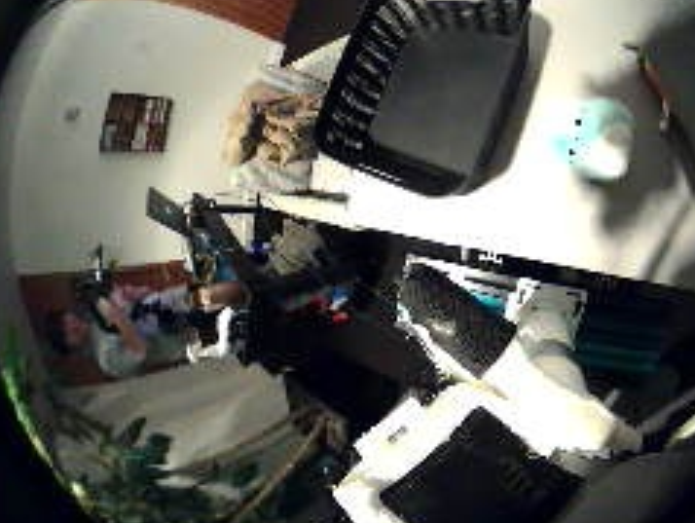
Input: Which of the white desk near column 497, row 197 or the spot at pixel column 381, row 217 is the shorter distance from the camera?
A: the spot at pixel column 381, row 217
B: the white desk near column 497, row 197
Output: B
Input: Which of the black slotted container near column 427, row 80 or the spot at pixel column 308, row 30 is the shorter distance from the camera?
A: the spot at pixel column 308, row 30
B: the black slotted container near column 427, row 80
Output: B
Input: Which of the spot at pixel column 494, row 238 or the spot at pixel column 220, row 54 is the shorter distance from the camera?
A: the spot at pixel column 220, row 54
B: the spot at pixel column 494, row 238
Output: B
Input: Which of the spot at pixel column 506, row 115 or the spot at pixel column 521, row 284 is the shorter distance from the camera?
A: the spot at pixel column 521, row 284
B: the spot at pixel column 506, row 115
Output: B
